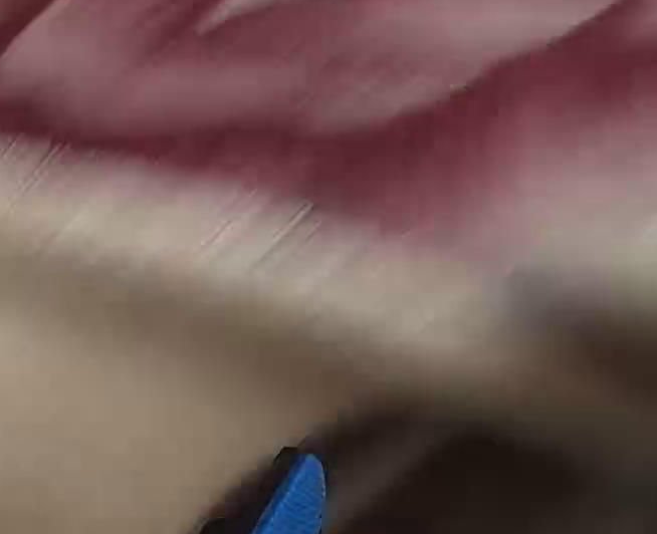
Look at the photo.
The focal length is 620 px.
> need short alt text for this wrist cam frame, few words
Blurry close-up of red and beige material
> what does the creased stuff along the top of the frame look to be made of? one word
fabric
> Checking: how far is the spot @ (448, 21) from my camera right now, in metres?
0.226 meters
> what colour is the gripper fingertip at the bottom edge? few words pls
bright blue, black edging
